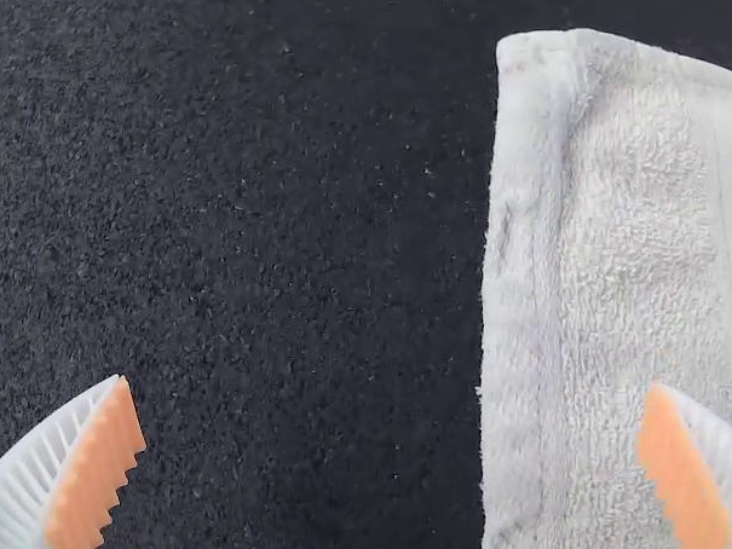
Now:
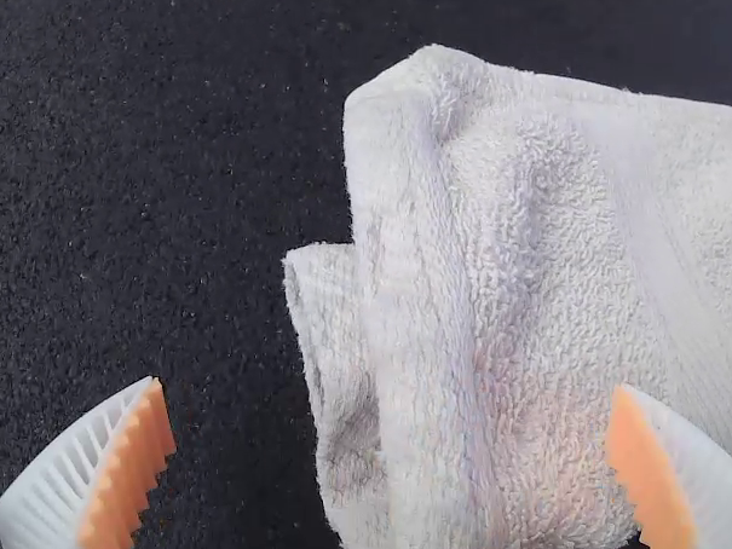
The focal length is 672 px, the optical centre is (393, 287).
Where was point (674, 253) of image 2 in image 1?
out of view
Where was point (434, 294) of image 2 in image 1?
moved
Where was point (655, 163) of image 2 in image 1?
out of view
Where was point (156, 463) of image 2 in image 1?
on the gripper
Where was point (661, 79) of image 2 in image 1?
out of view
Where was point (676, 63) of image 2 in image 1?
out of view
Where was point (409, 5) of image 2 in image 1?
out of view
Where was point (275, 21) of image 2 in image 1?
out of view
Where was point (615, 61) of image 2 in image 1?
out of view
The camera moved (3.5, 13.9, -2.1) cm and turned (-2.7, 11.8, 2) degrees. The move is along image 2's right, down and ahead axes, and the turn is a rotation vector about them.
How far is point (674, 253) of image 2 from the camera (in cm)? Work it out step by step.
Match in image 1: out of view, so can't triangulate
Depth by eye: about 14.1 cm
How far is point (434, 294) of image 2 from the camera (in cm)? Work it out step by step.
Match in image 1: it moved, so can't triangulate
Depth by eye: about 11.6 cm
